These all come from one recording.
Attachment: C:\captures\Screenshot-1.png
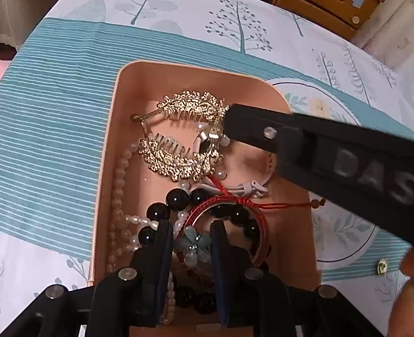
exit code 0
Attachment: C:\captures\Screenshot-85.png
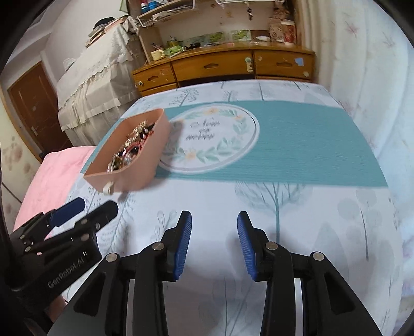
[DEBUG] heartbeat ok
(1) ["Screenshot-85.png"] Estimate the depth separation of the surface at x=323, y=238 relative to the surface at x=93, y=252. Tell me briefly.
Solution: About 6.1 centimetres further away.
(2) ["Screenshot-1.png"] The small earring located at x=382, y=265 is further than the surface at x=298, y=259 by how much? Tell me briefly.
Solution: Approximately 5.0 centimetres.
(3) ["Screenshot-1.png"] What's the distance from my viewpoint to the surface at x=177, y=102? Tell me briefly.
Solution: The surface at x=177, y=102 sits about 17.9 centimetres away.
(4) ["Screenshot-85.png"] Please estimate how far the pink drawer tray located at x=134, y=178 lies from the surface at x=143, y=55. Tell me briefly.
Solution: Close to 136.1 centimetres.
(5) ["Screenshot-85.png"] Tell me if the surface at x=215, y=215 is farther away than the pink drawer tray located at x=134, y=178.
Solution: no
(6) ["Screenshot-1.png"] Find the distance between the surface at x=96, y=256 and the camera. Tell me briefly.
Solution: Roughly 10.8 centimetres from the viewpoint.
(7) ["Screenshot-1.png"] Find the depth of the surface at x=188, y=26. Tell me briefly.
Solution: The camera is 24.5 centimetres from the surface at x=188, y=26.
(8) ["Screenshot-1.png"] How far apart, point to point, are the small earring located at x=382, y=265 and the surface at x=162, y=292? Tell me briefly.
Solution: Around 24.9 centimetres.
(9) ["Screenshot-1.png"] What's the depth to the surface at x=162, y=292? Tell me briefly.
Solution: 7.6 centimetres from the camera.
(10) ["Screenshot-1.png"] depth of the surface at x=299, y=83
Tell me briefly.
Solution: 25.9 centimetres.
